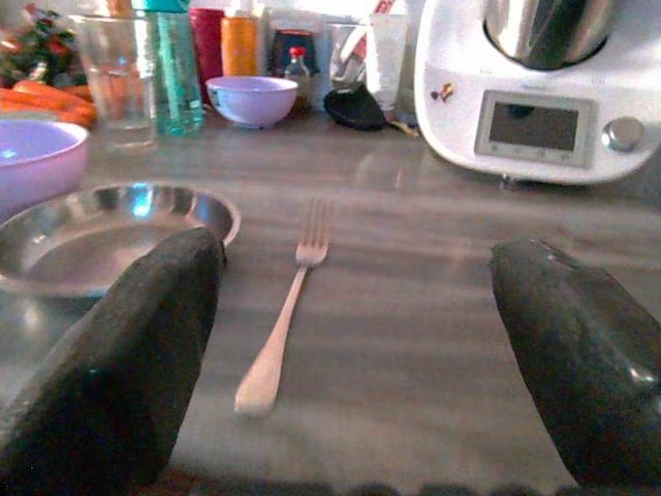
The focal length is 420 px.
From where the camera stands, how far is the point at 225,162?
1.622 feet

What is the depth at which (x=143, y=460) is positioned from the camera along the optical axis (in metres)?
0.066

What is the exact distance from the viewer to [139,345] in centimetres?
6.1

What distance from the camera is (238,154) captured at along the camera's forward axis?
52.5 centimetres

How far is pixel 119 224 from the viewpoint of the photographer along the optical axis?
0.316 meters

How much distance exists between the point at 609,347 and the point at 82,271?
0.290 meters

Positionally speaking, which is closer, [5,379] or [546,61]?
[5,379]

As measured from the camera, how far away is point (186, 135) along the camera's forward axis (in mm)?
584

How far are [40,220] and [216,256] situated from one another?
0.858 feet

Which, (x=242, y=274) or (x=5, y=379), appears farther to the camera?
(x=242, y=274)

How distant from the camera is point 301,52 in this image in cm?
68.0

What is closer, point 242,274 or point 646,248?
point 242,274

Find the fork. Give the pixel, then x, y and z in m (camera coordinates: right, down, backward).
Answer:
(285, 322), at (-0.026, 0.047, -0.240)

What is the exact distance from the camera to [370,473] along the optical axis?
0.166 metres

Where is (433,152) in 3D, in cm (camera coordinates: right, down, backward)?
(14.2, -12.3, -57.9)

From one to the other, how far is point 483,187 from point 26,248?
0.427 m

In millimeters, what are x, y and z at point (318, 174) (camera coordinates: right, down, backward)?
(-14, -76, -475)
